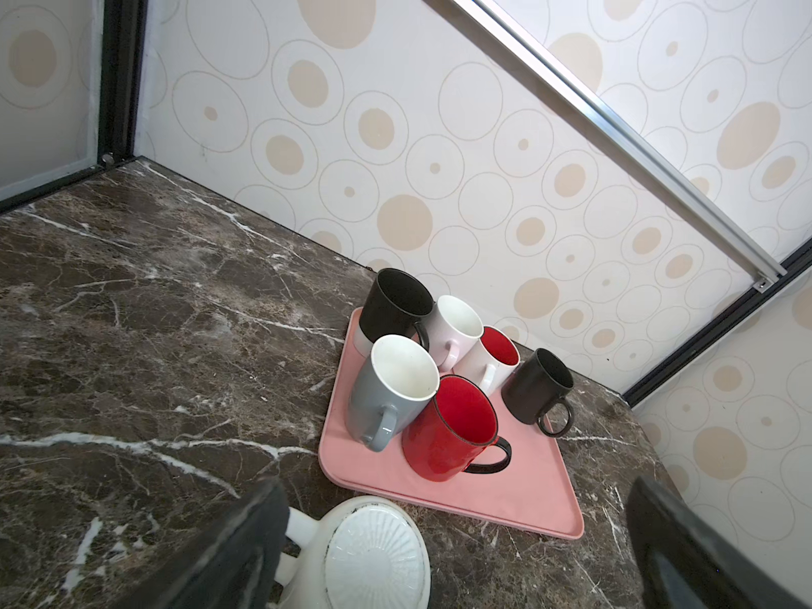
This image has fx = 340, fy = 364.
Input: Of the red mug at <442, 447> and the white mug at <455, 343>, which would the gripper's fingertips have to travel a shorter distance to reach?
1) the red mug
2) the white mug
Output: 1)
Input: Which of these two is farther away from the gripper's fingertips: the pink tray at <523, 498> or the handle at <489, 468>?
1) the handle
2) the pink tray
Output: 2)
